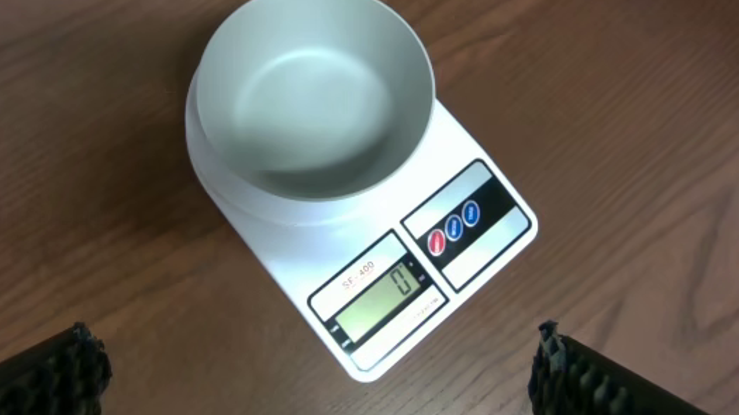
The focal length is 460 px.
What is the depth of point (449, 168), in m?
0.287
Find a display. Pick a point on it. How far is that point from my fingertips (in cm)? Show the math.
Where the fingertips would meet: pixel (318, 360), depth ≈ 9.5 cm
Display: pixel (396, 284), depth ≈ 27.1 cm
Forward = object depth - fingertip depth = 27.1 - 9.5 = 17.6 cm
Right of the fingertips ≈ 4.4 cm
Down from the fingertips ≈ 1.7 cm
Total distance = sqrt(forward^2 + right^2 + down^2) = sqrt(17.6^2 + 4.4^2 + 1.7^2) = 18.2 cm
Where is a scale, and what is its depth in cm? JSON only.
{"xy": [377, 256], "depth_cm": 27.2}
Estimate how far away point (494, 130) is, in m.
0.317
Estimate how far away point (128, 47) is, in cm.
32.3
